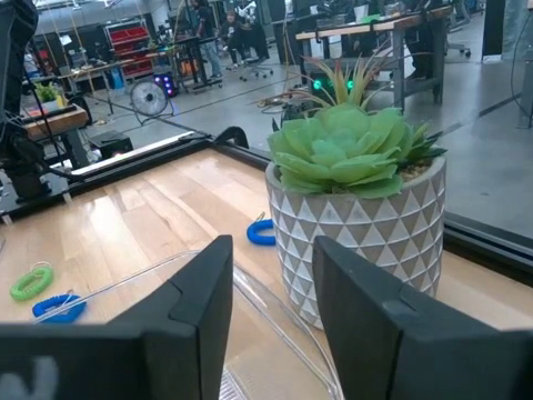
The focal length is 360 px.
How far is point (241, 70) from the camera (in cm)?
463.9
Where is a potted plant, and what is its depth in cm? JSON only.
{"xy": [355, 171], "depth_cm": 21.0}
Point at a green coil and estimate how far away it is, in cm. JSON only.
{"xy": [34, 281], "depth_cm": 44.8}
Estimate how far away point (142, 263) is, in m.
0.44
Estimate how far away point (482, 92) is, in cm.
347.6
